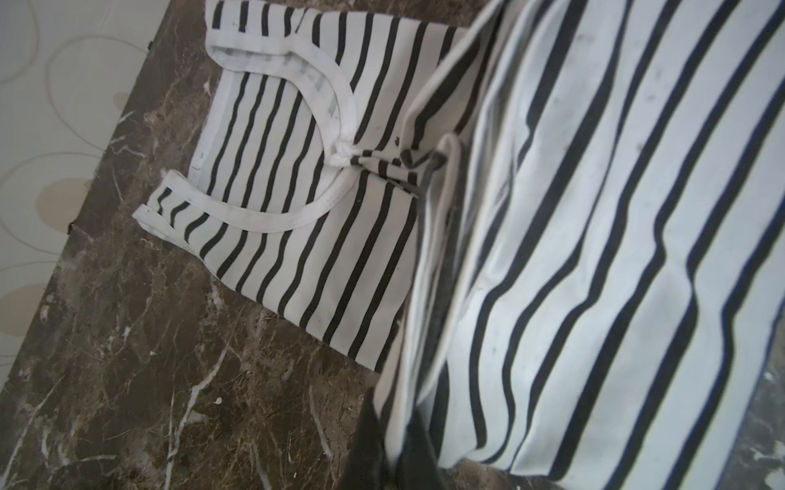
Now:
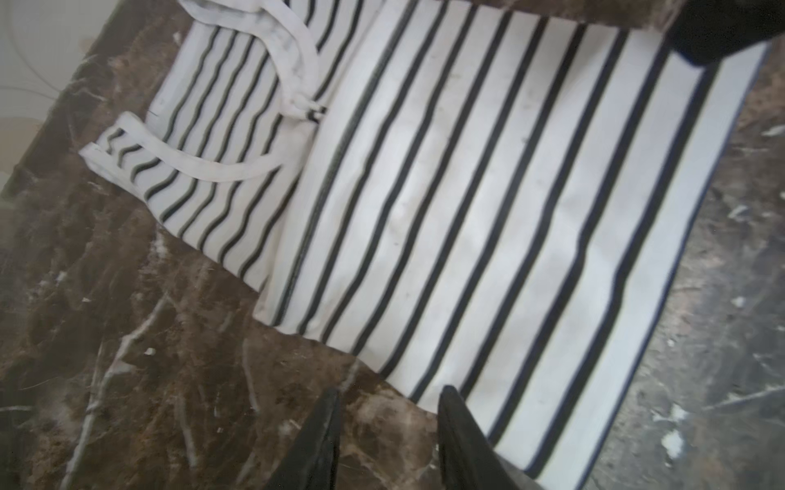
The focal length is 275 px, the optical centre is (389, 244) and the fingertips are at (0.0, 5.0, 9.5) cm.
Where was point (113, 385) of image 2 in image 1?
[188, 434]
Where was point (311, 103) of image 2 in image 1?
[354, 149]
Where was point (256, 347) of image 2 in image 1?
[322, 393]
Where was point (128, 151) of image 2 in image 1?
[178, 210]
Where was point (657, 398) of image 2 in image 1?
[756, 435]
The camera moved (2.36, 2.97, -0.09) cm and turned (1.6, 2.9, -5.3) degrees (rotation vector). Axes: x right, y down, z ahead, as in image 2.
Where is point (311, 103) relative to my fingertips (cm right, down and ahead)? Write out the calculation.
In image 1: (354, 149)
Lens distortion: small
Without the rotation = (354, 149) rotated by (-1.6, -2.9, 5.3) degrees = (349, 153)
Shift in y = 153 - 103 = 50 px
Pixels from centre = 153 - 244 = -91 px
Depth = (focal length * move down - pixels from centre * move ahead) / shift = (275 * 2.97 - (-91) * (-0.09)) / 50 = (816.75 - 8.19) / 50 = 808.56 / 50 = 16.2 cm
Right of the camera: about -4.6 cm
Down from the camera: about -7.8 cm
Offset = (right, down, depth) - fingertips = (-4.6, -7.8, 16.2) - (0.0, 5.0, 9.5) = (-4.6, -12.8, 6.7) cm
Between the fingers? no
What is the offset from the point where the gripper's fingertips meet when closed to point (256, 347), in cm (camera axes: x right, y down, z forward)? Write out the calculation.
In image 1: (322, 393)
Lens distortion: small
Without the rotation = (322, 393) rotated by (-1.6, -2.9, 5.3) degrees = (292, 398)
Shift in y = 398 - 347 = 51 px
Pixels from centre = 398 - 244 = 154 px
Depth = (focal length * move down - pixels from centre * move ahead) / shift = (275 * 2.97 - 154 * (-0.09)) / 51 = (816.75 - (-13.86)) / 51 = 830.61 / 51 = 16.3 cm
Right of the camera: about -7.8 cm
Down from the camera: about 5.7 cm
Offset = (right, down, depth) - fingertips = (-7.8, 5.7, 16.3) - (0.0, 5.0, 9.5) = (-7.8, 0.7, 6.8) cm
Between the fingers? no
